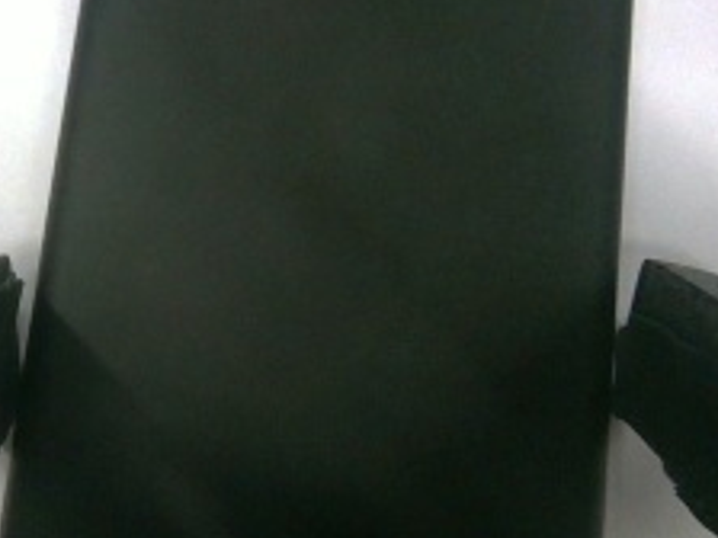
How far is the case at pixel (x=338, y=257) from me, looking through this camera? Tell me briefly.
Estimated at 3.3 in.
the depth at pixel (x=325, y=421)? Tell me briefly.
Approximately 3.3 in.
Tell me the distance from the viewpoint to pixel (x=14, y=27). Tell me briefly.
Depth: 3.8 in.
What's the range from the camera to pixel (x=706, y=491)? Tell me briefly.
Its depth is about 3.1 in.
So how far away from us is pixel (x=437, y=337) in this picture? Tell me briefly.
About 3.4 in.
